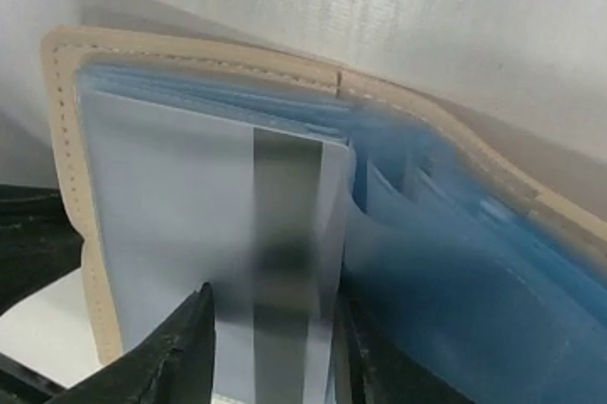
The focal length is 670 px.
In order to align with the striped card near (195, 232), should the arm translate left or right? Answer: It's left for the striped card near (195, 232).
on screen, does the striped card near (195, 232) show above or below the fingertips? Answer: In the frame, the striped card near (195, 232) is above the fingertips.
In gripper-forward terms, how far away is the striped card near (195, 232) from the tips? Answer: About 6 millimeters along the axis.
